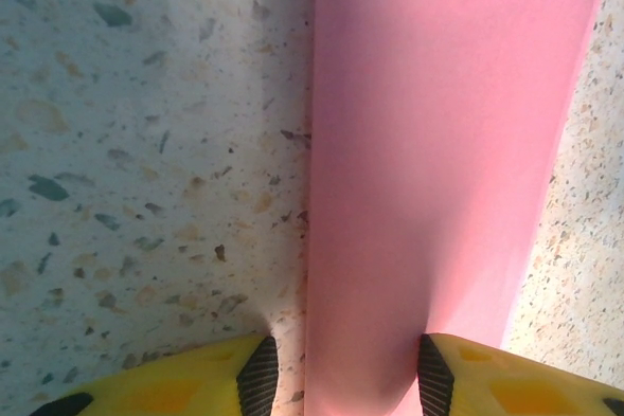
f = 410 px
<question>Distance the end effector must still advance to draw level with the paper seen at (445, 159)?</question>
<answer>2.2 centimetres.</answer>
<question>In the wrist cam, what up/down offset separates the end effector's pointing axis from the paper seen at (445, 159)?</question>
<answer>3.8 centimetres up.</answer>
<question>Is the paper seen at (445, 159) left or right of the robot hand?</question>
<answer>Right.</answer>
